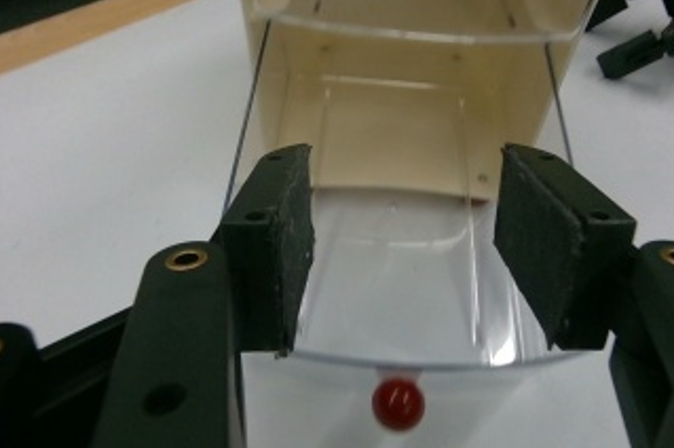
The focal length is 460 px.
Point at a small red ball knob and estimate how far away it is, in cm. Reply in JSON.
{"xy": [398, 400], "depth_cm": 14.5}
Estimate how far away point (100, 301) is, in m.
0.20
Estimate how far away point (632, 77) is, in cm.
35.9
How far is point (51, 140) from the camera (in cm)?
26.9
